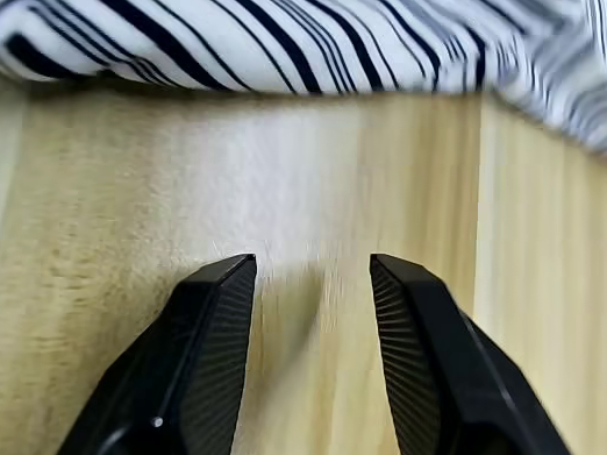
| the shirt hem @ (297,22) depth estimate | 10.7 centimetres |
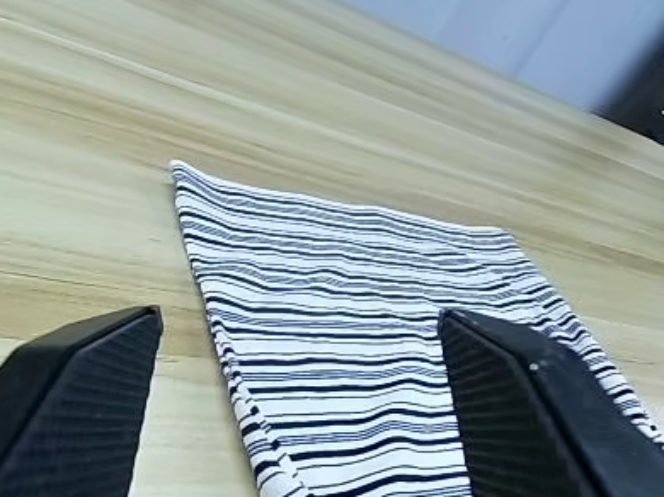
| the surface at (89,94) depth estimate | 35.5 centimetres |
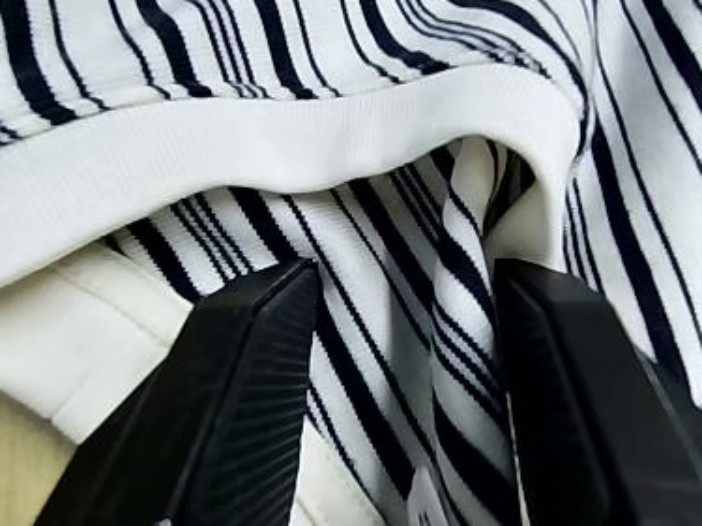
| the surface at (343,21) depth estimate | 10.9 centimetres |
